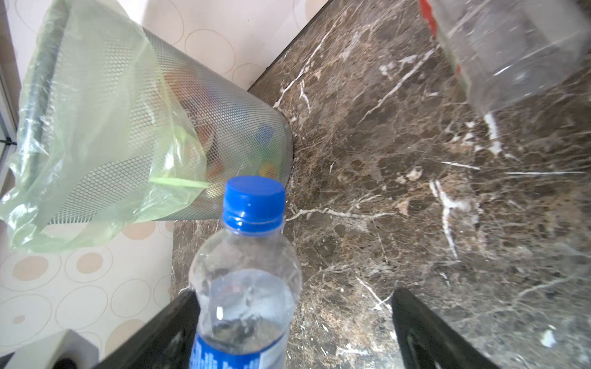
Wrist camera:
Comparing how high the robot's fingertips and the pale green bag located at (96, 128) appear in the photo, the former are lower.
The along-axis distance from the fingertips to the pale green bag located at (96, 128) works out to 104mm.
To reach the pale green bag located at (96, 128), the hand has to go left.
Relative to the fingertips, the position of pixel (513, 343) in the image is lower.
